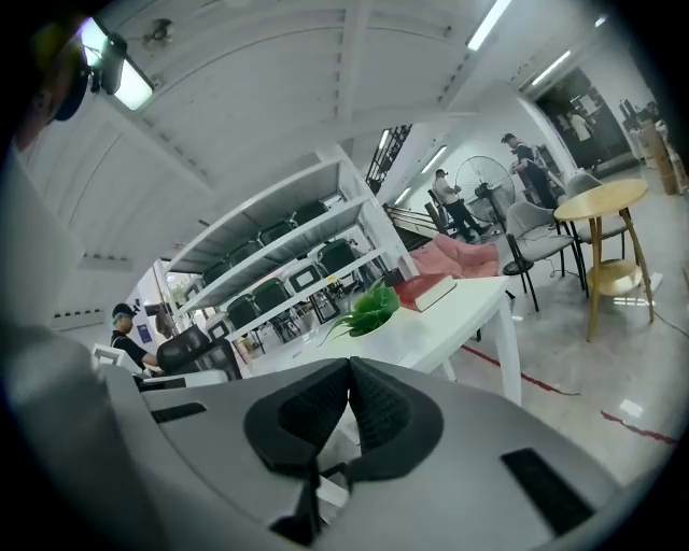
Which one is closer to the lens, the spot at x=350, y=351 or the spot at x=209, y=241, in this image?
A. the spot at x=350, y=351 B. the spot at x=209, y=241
A. the spot at x=350, y=351

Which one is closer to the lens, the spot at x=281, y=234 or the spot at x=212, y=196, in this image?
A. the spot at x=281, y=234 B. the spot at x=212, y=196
A. the spot at x=281, y=234

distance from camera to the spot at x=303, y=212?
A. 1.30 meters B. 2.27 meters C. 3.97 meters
A. 1.30 meters

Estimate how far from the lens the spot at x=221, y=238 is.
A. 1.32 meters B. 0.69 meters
A. 1.32 meters

